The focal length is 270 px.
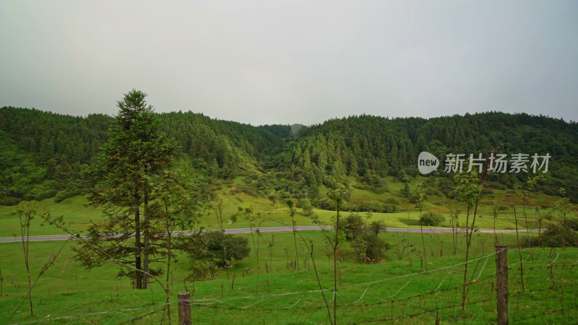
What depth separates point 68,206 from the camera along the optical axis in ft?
259

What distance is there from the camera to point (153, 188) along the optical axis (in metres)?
5.23

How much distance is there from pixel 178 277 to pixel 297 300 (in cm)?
1651

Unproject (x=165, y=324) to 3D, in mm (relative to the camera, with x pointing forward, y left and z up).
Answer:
(8930, 4067, -5324)

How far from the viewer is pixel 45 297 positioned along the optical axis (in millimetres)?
13398

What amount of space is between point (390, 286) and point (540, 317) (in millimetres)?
5520

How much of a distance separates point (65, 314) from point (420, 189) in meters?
15.9

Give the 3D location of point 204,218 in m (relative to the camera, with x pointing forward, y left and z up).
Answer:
(53.19, 16.46, -10.95)

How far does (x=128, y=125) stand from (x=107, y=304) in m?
10.4

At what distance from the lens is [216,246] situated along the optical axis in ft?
91.3

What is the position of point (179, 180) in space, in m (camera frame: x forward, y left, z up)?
(5.49, 2.21, -0.37)

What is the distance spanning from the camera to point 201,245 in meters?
17.9

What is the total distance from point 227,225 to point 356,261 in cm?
2974

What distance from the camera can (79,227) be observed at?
157ft

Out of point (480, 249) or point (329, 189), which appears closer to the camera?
point (329, 189)

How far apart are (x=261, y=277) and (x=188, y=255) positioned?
17417mm

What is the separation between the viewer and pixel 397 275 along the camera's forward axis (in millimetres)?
14156

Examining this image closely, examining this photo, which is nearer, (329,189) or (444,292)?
(329,189)

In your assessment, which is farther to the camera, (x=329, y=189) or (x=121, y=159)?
(x=121, y=159)

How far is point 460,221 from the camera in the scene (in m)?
49.5

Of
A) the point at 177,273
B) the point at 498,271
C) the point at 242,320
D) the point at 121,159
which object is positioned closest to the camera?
the point at 498,271

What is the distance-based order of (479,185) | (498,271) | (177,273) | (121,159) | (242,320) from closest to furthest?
(498,271) → (479,185) → (242,320) → (121,159) → (177,273)

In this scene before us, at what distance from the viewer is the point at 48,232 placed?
4122cm
